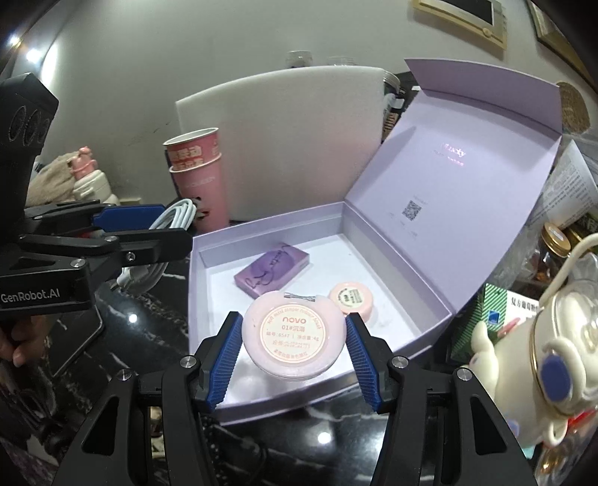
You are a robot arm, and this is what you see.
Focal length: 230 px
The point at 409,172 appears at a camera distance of 24 centimeters.
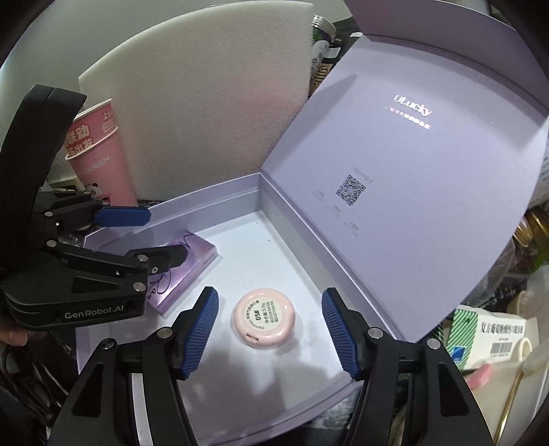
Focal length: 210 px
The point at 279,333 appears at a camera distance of 15 centimeters.
